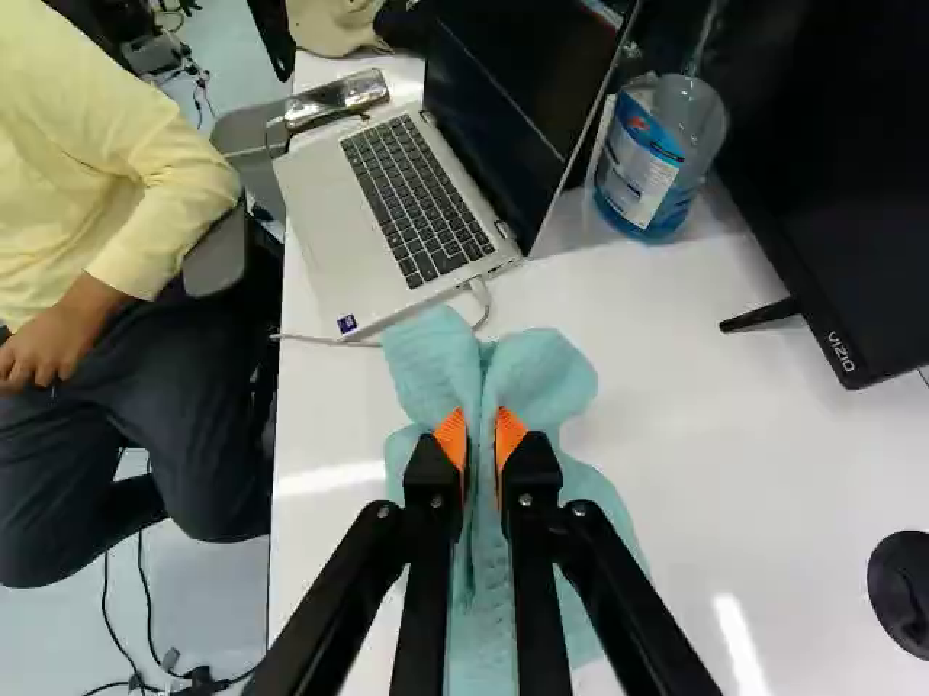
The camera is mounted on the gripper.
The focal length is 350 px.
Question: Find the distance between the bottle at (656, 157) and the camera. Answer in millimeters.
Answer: That's 303 millimeters.

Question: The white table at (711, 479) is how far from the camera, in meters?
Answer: It's 0.285 meters away.

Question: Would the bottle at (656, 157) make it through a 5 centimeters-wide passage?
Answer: no

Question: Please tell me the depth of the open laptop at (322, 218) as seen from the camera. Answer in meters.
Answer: 0.424 meters or so.

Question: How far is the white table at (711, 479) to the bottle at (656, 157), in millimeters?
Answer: Estimated: 280 millimeters.

